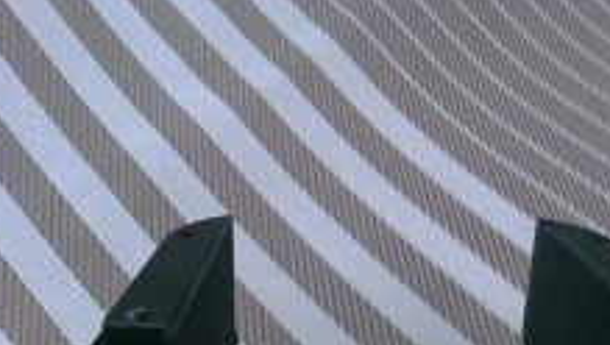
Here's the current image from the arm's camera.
The distance between the camera and the striped cloth located at (360, 93) comes out to 0.223 m.
Looking at the spot at (32, 326) and the spot at (380, 140), the one further back is the spot at (380, 140).
The spot at (360, 104) appears at a camera distance of 0.219 m.
